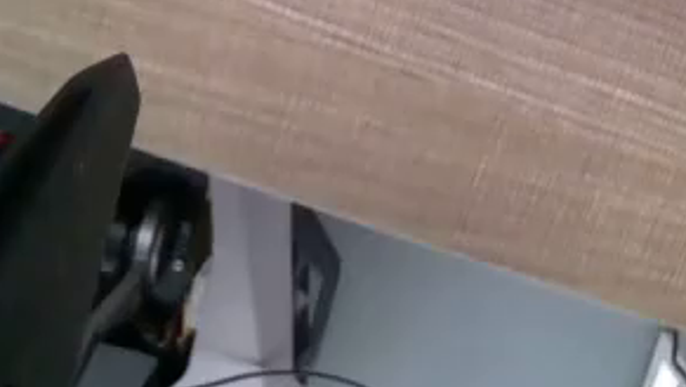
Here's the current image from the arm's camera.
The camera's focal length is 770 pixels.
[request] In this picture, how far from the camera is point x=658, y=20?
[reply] approximately 27.2 cm
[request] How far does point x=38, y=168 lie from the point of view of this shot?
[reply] approximately 9.4 cm
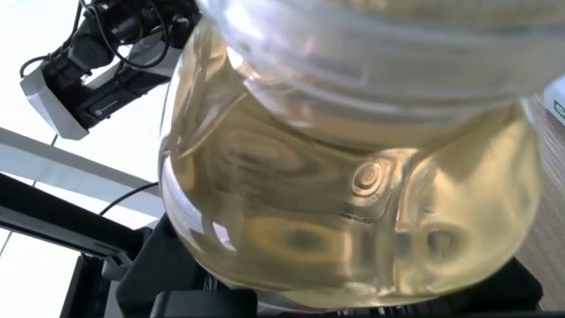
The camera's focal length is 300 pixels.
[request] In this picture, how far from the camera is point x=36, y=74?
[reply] approximately 49.6 cm
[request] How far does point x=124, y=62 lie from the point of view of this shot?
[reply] approximately 48.4 cm
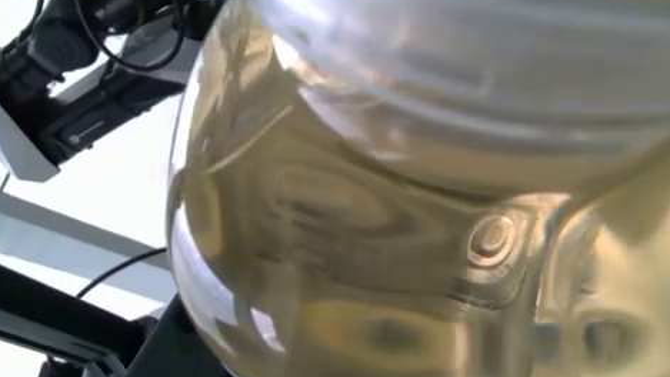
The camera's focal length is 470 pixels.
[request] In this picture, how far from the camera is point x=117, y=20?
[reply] approximately 49.0 cm
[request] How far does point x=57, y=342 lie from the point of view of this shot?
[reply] approximately 28.7 cm
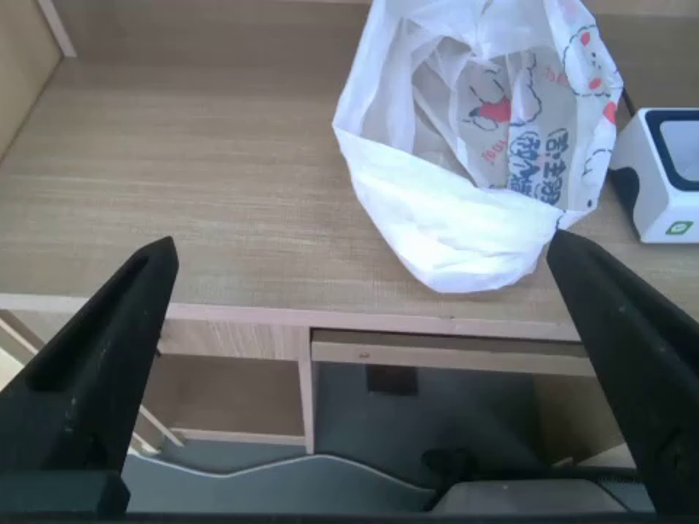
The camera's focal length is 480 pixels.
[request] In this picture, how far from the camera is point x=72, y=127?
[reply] approximately 47.3 cm
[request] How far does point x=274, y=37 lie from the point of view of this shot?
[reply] approximately 58.7 cm
